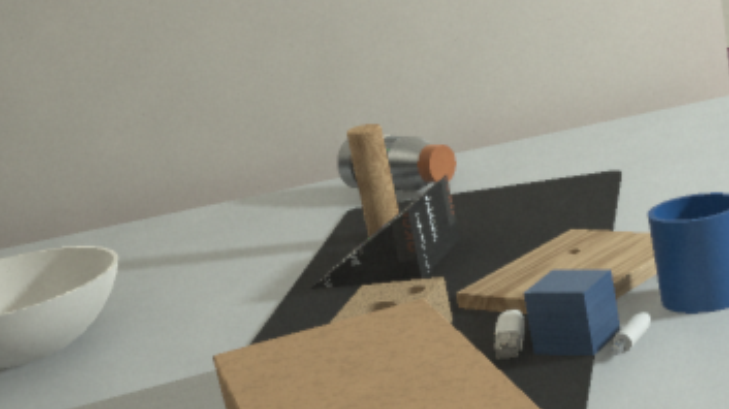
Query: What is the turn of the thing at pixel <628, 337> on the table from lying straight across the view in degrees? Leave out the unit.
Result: 61
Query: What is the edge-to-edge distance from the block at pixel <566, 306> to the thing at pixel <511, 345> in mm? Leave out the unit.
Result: 7
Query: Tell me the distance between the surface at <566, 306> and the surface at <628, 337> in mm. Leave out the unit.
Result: 36
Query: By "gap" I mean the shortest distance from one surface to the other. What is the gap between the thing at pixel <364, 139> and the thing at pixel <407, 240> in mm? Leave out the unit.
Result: 15
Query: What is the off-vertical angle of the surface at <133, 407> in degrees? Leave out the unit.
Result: 90
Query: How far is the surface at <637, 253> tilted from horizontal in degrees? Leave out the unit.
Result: 0
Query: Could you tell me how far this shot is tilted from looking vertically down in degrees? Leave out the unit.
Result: 76
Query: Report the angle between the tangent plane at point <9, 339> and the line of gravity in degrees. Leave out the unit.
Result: 35
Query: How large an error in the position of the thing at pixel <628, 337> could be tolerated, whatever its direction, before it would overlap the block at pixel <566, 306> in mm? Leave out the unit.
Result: 6
